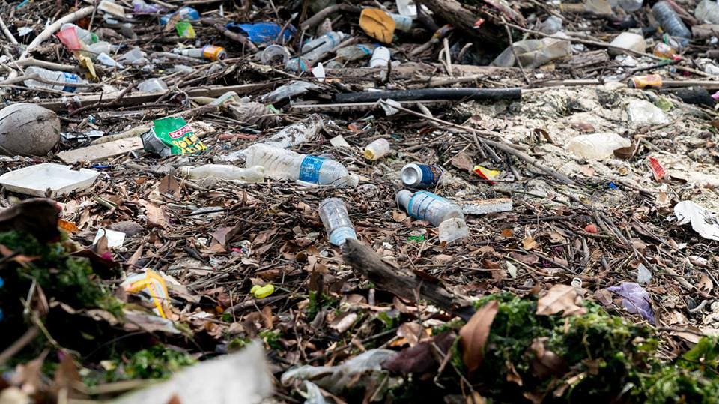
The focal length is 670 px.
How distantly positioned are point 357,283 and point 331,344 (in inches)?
16.6

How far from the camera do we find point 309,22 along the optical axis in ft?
22.0

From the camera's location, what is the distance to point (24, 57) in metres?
5.77

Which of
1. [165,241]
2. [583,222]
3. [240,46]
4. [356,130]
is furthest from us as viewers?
[240,46]

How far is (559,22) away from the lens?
280 inches

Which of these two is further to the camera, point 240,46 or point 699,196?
point 240,46

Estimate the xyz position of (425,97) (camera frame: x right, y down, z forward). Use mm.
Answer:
(510, -815, 5227)

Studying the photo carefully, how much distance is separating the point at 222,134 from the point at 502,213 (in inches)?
79.1

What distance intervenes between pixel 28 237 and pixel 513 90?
14.3 feet

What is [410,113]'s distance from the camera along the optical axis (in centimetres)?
495

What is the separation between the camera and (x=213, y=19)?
275 inches

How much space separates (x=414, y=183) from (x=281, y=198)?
818 mm

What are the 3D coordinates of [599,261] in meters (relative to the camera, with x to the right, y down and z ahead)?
(1.20, 0.30, 3.37)

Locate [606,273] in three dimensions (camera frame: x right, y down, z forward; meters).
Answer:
(1.19, 0.34, 3.23)

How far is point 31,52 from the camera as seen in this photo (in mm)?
5926

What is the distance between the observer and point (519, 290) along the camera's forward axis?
2.87m

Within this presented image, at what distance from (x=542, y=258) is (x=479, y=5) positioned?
375 centimetres

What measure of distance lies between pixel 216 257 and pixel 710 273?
8.23 ft

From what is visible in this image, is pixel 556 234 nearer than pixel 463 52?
Yes

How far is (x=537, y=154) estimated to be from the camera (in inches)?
183

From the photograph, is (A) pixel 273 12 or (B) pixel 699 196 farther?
(A) pixel 273 12

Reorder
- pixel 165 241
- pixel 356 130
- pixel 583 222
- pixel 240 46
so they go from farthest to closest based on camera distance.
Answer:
pixel 240 46
pixel 356 130
pixel 583 222
pixel 165 241

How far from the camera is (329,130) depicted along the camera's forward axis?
4.78m
